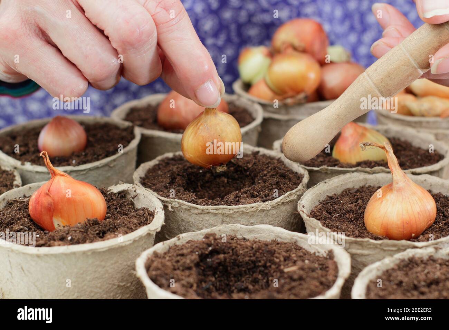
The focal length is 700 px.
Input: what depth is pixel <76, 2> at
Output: 11.9 inches
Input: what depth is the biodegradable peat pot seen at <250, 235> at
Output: 11.7 inches
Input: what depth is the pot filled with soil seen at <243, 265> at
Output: 11.0 inches
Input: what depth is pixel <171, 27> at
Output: 11.9 inches
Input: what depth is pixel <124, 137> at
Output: 15.8 inches
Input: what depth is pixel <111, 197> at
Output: 12.7 inches
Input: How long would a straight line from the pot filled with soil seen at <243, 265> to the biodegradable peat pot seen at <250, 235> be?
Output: 0.8 inches
